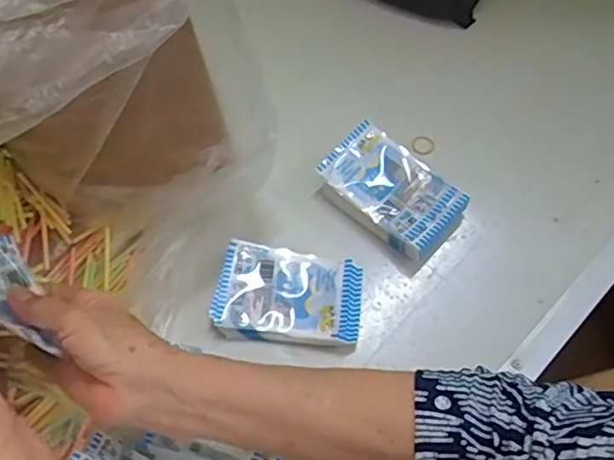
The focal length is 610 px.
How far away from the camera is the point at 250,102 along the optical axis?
44.1 centimetres

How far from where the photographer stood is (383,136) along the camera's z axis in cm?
53.0

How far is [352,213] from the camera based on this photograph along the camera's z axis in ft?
1.722

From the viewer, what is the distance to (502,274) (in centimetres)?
51.1

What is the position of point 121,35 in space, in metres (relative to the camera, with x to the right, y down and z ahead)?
(-0.099, -0.104, 0.330)

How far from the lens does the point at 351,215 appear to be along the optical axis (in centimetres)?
52.8

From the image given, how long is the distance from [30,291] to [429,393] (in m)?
0.266

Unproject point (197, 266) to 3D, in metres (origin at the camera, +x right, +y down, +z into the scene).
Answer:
(-0.091, 0.030, 0.513)

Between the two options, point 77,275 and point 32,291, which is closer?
point 32,291

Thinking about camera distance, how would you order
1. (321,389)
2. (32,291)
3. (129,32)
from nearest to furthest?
1. (129,32)
2. (321,389)
3. (32,291)

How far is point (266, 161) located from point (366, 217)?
100 millimetres

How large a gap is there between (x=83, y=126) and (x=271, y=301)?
191mm

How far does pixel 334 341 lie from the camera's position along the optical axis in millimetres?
470

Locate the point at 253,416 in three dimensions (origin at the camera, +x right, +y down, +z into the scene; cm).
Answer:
(-3.2, 11.2, 36.6)

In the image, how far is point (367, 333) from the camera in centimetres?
48.9

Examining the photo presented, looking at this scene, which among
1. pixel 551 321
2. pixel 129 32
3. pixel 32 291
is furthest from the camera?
pixel 551 321

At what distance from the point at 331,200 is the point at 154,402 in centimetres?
23.8

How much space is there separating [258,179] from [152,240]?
106mm

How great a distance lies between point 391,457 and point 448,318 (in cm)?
16.3

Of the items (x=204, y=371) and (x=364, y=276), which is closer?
(x=204, y=371)

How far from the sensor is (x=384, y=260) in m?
0.522

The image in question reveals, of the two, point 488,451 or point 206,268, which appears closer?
point 488,451

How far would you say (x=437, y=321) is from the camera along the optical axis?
49.9 centimetres
